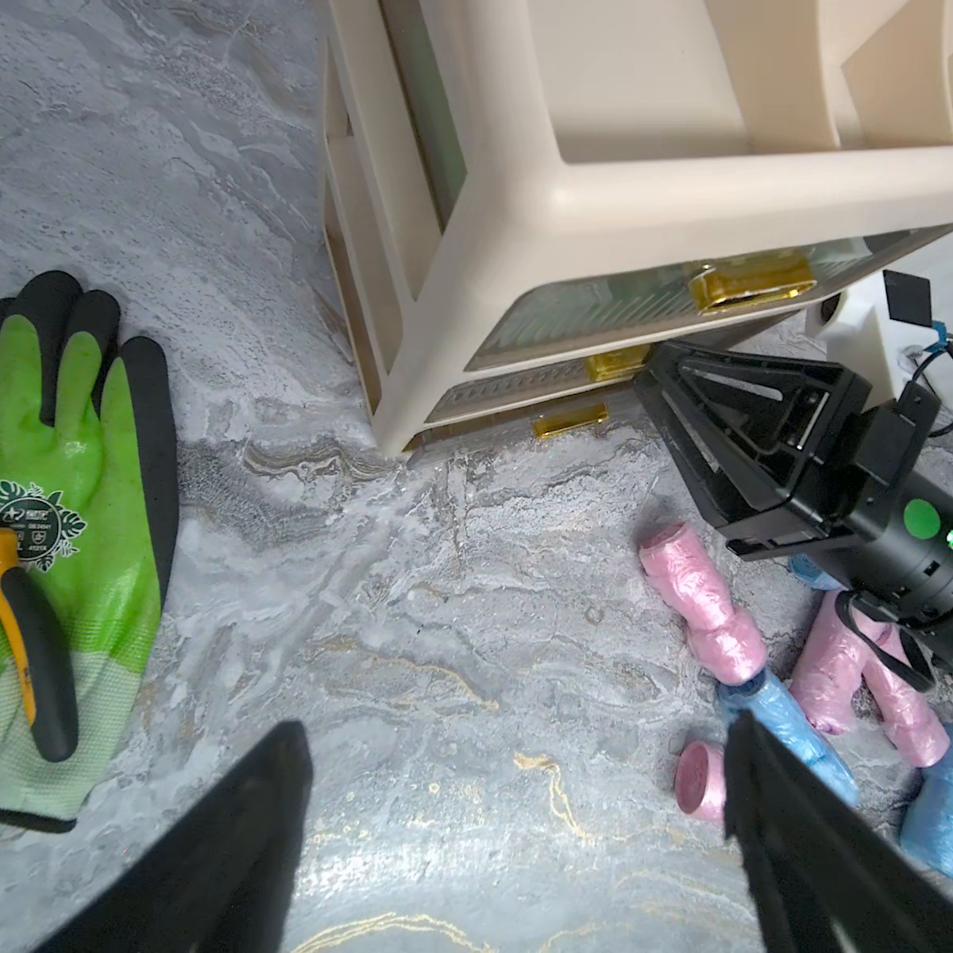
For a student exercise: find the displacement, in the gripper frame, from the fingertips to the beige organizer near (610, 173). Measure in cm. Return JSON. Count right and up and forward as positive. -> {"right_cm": 1.7, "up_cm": 8.6, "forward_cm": 5.5}
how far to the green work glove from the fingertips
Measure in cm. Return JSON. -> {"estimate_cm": 29.0}
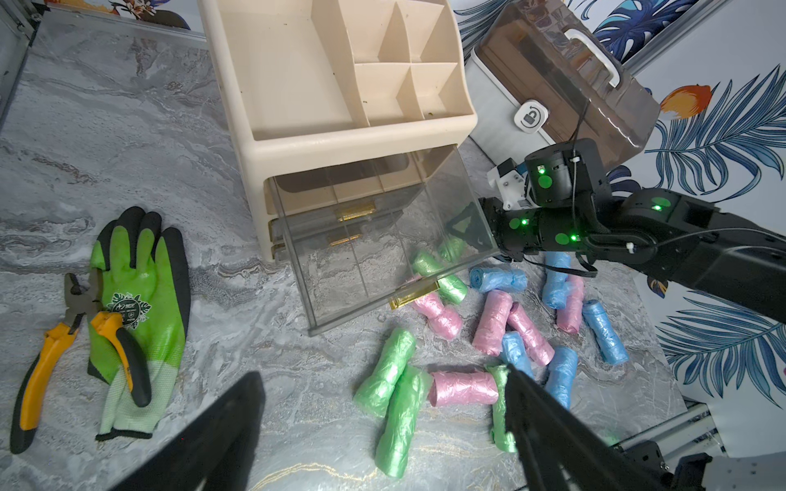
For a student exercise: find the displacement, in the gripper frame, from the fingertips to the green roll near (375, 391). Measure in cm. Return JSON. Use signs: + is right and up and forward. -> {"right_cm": -1.5, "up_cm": -24.9, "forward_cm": 17.1}
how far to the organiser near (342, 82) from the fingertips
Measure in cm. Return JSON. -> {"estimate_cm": 22.5}
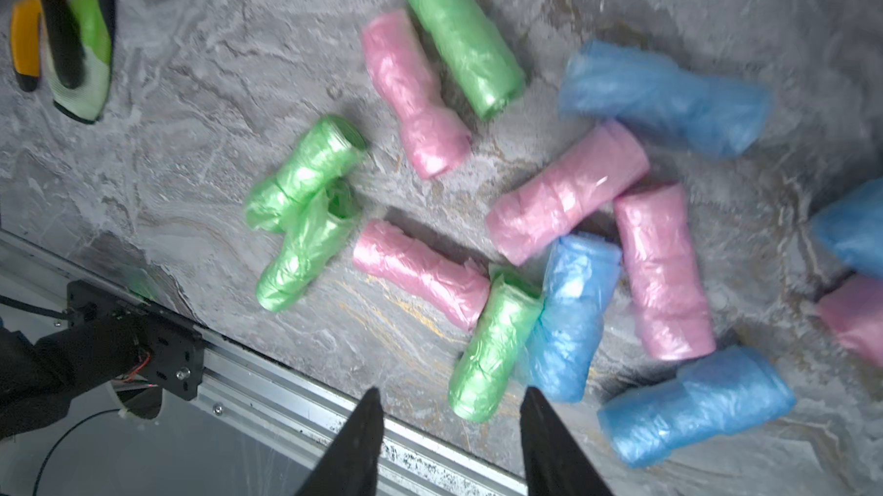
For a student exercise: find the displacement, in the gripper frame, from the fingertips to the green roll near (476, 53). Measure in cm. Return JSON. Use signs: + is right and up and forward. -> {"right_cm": 1.2, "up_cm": 8.4, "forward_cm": 16.2}
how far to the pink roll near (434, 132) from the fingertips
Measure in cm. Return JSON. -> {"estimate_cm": 15.7}
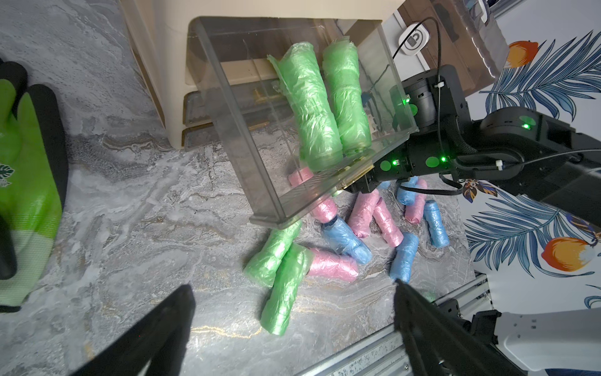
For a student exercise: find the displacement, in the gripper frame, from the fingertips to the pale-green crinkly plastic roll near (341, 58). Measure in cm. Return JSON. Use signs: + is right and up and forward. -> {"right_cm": 4.7, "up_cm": 9.3, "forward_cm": 18.5}
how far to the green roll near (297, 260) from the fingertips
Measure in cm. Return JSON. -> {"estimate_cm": 23.9}
